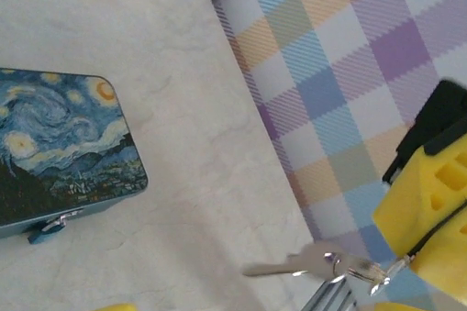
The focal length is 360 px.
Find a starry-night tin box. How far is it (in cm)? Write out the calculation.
Location: (51, 155)
Edge pixels: (55, 73), (55, 231)
Size in the image = 231 − 73 = 158 px
Actual size ≈ 14.4 cm
Depth = focal length × actual size ÷ size in the image = 360 × 14.4 ÷ 158 = 32.8 cm
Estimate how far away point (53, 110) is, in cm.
31.5
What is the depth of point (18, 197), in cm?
26.9
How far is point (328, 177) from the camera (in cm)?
81.6
